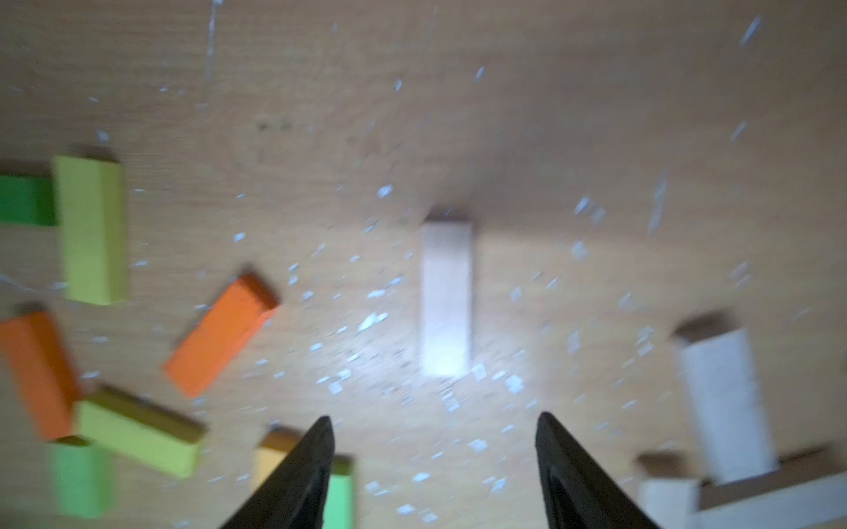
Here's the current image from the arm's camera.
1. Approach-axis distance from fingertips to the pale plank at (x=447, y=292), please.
around 9.4 cm
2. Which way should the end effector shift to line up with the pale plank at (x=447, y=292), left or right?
right
